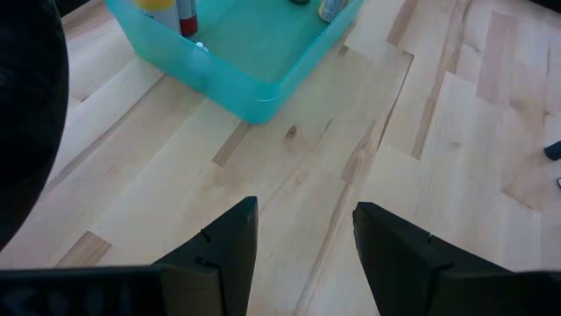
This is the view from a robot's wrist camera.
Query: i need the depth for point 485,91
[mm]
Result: 356 millimetres
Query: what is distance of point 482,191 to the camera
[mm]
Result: 283 millimetres
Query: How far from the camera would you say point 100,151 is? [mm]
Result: 239 millimetres
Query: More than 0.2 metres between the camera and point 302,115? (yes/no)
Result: yes
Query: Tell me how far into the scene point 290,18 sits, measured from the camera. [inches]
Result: 14.1 inches
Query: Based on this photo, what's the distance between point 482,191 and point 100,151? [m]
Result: 0.361 metres
